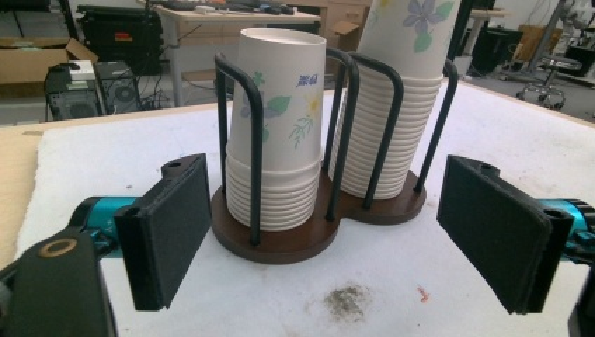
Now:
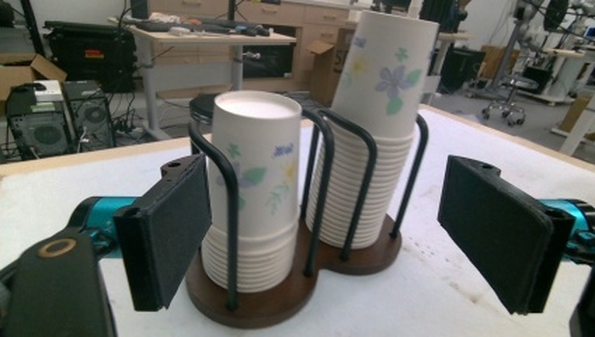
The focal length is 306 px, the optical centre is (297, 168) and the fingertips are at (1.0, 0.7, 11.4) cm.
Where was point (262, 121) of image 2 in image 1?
[286, 46]
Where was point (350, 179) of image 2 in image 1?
[374, 123]
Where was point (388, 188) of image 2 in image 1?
[413, 135]
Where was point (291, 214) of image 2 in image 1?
[314, 152]
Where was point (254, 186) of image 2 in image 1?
[278, 116]
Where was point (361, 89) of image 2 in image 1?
[388, 26]
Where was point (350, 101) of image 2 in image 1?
[376, 41]
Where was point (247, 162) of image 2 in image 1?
[271, 90]
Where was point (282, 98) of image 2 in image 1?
[306, 35]
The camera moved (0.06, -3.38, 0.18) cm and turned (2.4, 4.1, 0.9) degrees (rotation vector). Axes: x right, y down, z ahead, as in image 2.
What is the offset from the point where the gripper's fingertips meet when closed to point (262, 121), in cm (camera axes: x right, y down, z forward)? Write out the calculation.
Match in image 1: (286, 46)
Lens distortion: small
Corrected for the turn = (286, 46) rotated by (-2.4, -4.1, -0.9) degrees = (263, 60)
Disparity in y = 60 − 121 = -61 px
Pixels from centre = 60 − 168 = -108 px
Depth = (focal length × move down − pixels from centre × move ahead) / disparity = (306 × (-3.38) − (-108) × 0.18) / (-61) = (-1034.28 − (-19.44)) / (-61) = -1014.84 / (-61) = 16.6 cm
Right of the camera = (x − centre x) × depth / focal length = (262 − 297) × 16.6 / 306 = -1.9 cm
Down from the camera = (y − centre y) × depth / focal length = (121 − 168) × 16.6 / 306 = -2.5 cm
From the fingertips = (right, down, depth) − fingertips = (-1.9, -2.5, 16.6) − (1.0, 0.7, 11.4) = (-2.9, -3.2, 5.2) cm
Between the fingers? no
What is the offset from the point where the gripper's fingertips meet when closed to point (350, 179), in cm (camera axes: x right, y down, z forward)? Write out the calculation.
Match in image 1: (374, 123)
Lens distortion: small
Corrected for the turn = (374, 123) rotated by (-2.4, -4.1, -0.9) degrees = (350, 136)
Disparity in y = 136 − 179 = -43 px
Pixels from centre = 136 − 168 = -32 px
Depth = (focal length × move down − pixels from centre × move ahead) / disparity = (306 × (-3.38) − (-32) × 0.18) / (-43) = (-1034.28 − (-5.76)) / (-43) = -1028.52 / (-43) = 23.9 cm
Right of the camera = (x − centre x) × depth / focal length = (350 − 297) × 23.9 / 306 = 4.1 cm
Down from the camera = (y − centre y) × depth / focal length = (179 − 168) × 23.9 / 306 = 0.9 cm
From the fingertips = (right, down, depth) − fingertips = (4.1, 0.9, 23.9) − (1.0, 0.7, 11.4) = (3.1, 0.2, 12.5) cm
Between the fingers? no
